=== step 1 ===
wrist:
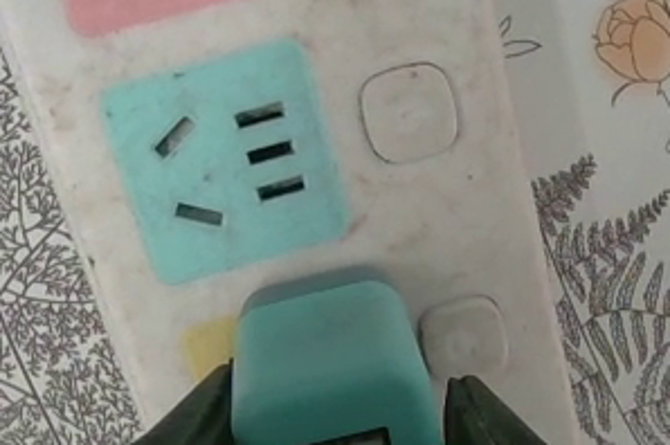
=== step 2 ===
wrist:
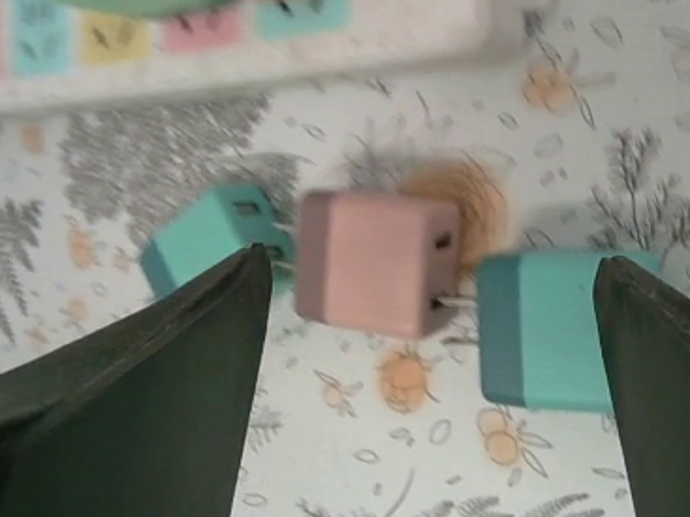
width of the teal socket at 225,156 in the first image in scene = 34 millimetres.
